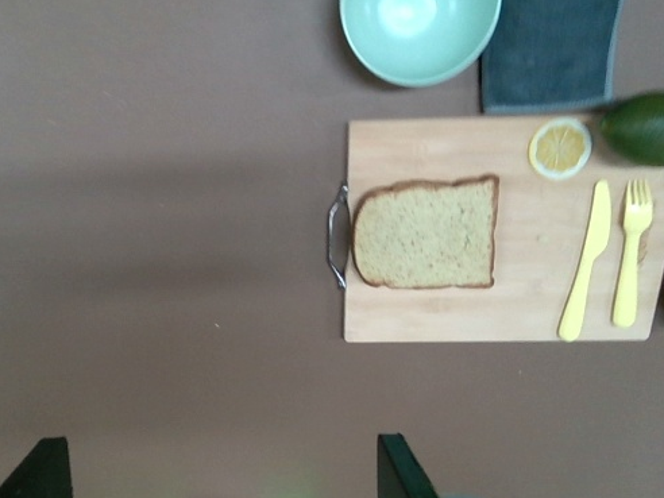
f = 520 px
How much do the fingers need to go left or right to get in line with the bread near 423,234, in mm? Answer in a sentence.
In the left-right direction, the bread near 423,234 is displaced from the claw by 176mm right.

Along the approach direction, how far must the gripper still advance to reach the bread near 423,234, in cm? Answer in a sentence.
To be level with the bread near 423,234, the gripper must still advance 35.7cm.

